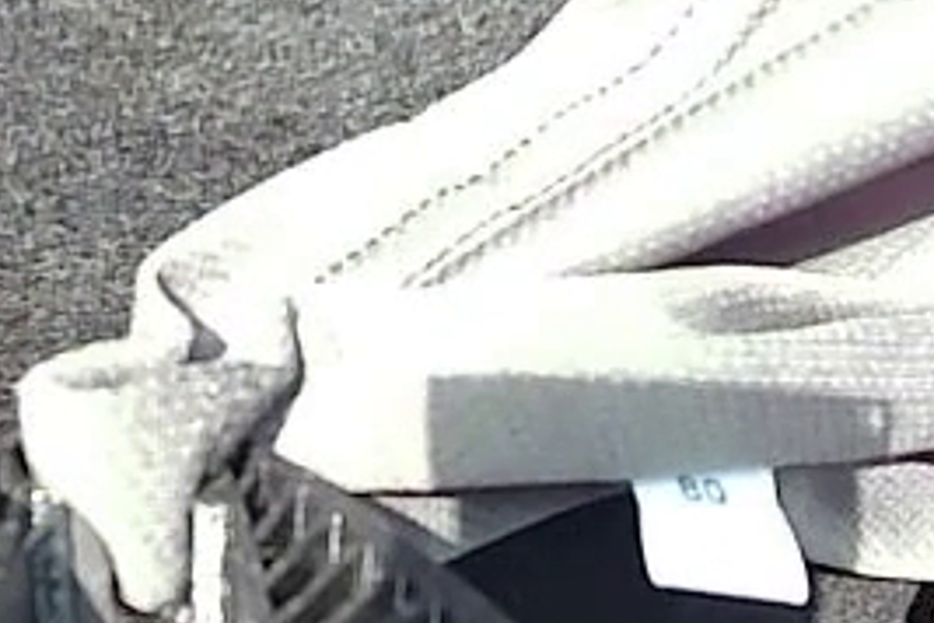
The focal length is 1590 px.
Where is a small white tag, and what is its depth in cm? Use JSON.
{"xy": [725, 537], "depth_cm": 15.3}
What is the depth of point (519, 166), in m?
0.15
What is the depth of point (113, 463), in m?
0.12
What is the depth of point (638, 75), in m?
0.15
